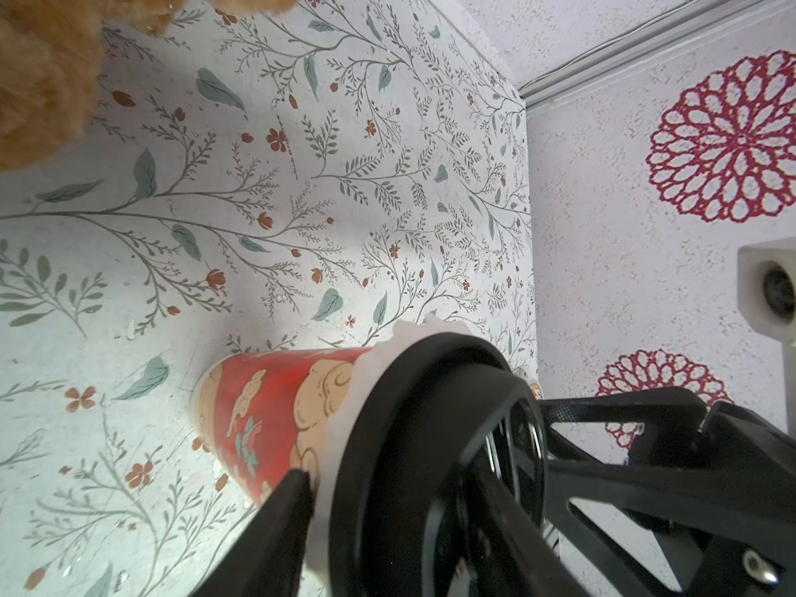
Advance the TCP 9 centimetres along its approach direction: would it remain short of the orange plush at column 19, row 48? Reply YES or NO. NO
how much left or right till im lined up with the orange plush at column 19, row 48 Left by 12.5 centimetres
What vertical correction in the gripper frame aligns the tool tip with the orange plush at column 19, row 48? Up by 10.7 centimetres
